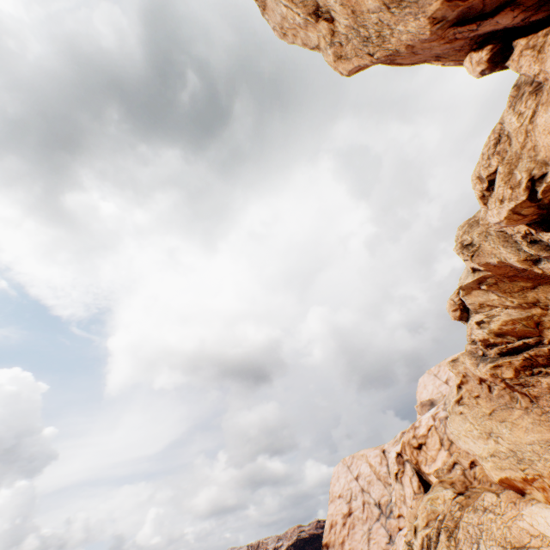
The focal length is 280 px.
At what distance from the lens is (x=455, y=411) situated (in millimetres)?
40062

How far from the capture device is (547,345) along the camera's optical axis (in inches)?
966

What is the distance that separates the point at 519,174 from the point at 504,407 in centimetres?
3272

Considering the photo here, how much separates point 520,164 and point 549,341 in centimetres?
2046

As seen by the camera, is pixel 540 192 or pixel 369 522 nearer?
pixel 540 192

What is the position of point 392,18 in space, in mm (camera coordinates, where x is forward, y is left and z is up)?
(12156, -5185, 11340)

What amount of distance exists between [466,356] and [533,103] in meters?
32.7

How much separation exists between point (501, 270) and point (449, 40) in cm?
1742

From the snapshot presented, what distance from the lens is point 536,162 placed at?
477 inches

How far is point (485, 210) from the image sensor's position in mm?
21094

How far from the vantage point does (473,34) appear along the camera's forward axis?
12.4 meters

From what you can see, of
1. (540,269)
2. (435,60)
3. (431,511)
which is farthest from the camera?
(431,511)

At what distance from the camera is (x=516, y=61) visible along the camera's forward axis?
40.2 feet

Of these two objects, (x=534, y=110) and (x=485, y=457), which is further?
(x=485, y=457)

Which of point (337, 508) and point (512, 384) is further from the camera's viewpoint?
point (337, 508)

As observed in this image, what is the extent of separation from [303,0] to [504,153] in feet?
45.0

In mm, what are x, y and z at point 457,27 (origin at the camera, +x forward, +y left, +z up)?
(11406, -7574, 10283)

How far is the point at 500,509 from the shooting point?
32531 millimetres

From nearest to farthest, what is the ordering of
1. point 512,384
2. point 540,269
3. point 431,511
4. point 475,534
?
point 540,269, point 512,384, point 475,534, point 431,511

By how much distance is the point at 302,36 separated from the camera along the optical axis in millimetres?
19000

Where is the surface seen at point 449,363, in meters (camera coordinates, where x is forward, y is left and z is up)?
(39.09, -24.74, -12.64)

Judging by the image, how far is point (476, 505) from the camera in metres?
34.7

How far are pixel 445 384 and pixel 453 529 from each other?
48544 mm
